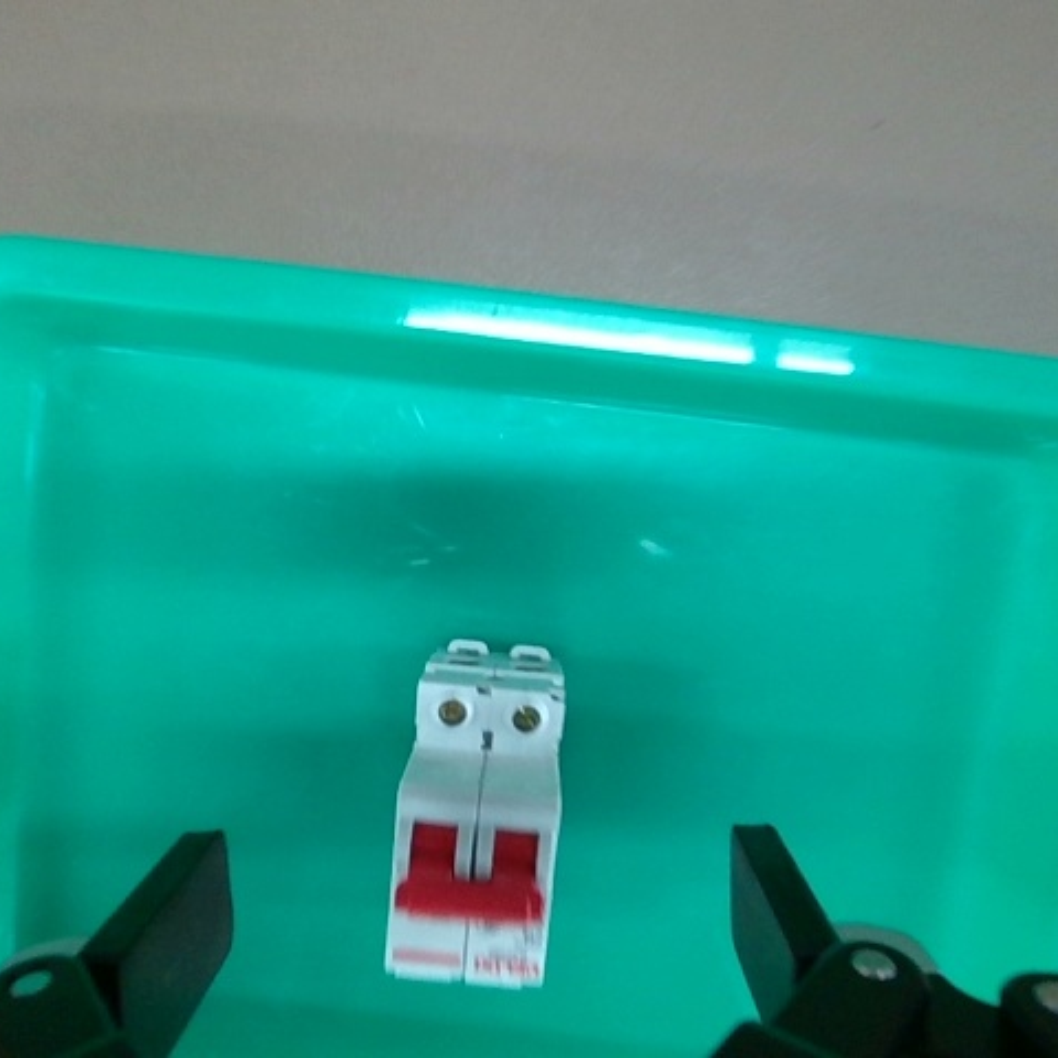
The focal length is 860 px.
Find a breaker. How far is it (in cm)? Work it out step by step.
Position in the image: (477, 847)
Opposite edges: (398, 806), (560, 820)
Size in pixels = √((560 − 398)² + (820 − 806)²) = 163 px
Real size ≈ 3.5 cm
Distance from the camera = focal length × real size ÷ size in pixels = 860 × 3.5 ÷ 163 = 18.5 cm
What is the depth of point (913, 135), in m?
0.232
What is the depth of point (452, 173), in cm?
23.3
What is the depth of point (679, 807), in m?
0.255
